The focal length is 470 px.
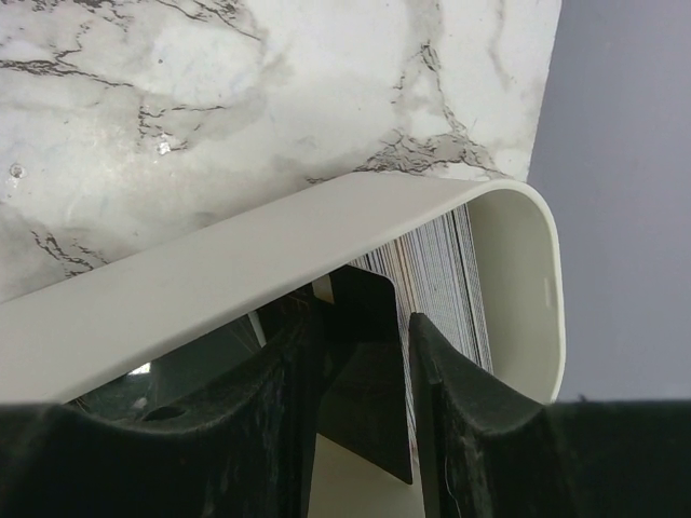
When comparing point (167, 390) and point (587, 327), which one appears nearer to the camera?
point (167, 390)

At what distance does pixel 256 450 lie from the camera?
0.223 ft

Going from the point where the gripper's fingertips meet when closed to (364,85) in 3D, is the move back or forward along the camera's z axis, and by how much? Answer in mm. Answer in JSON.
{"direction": "forward", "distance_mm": 42}

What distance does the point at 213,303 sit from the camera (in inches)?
4.14

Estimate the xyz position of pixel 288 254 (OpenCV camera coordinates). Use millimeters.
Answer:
(-14, -1, 121)

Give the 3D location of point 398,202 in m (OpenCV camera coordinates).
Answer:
(0.016, -0.017, 0.137)

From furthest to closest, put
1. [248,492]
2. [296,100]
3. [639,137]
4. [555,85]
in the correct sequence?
[555,85] → [639,137] → [296,100] → [248,492]

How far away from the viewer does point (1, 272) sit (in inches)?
5.60

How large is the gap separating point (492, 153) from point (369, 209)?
0.416 feet

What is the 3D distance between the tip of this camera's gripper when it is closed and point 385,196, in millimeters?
40

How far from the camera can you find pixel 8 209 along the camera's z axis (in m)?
0.140

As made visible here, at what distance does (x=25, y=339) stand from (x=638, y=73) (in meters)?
0.295

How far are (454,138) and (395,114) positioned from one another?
37mm

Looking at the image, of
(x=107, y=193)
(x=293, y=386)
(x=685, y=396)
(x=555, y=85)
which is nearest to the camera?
(x=293, y=386)

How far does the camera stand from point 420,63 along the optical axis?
0.667 ft

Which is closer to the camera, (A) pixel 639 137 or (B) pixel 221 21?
(B) pixel 221 21

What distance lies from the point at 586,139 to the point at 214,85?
215 millimetres

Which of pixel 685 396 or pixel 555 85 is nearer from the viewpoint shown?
pixel 685 396

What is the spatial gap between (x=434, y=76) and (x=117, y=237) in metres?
0.146

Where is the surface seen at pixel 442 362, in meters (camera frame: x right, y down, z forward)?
(0.020, 0.021, 0.096)

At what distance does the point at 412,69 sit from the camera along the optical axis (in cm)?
20.2

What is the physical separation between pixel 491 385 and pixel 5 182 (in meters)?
0.141

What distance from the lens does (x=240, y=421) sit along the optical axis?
67 mm

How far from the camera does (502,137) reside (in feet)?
0.784

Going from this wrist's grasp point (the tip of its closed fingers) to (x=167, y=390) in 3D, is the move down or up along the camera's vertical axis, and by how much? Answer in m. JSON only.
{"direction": "down", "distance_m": 0.025}

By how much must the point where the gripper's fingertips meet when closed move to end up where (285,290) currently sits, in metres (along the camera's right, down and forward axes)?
(-0.020, -0.013, -0.042)

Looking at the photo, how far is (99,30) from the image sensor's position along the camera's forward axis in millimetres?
142
